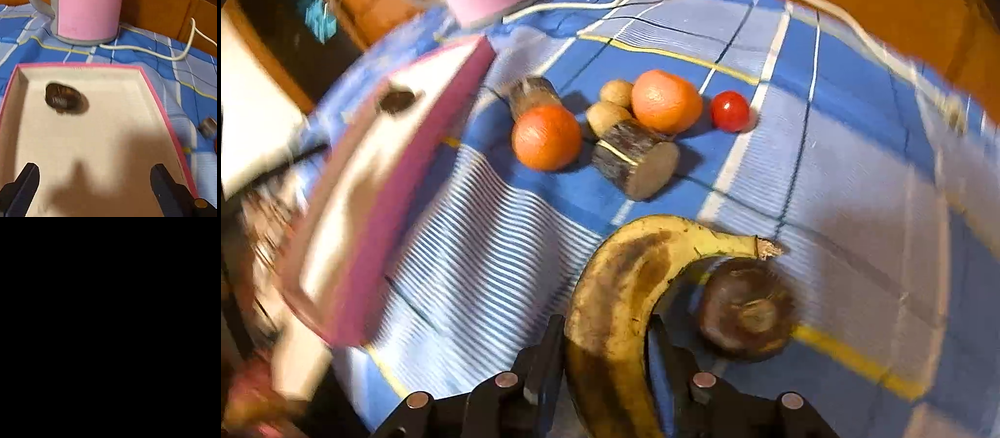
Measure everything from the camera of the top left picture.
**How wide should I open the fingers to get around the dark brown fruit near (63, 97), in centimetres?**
4.5 cm

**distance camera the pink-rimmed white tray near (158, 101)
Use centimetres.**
22.6 cm

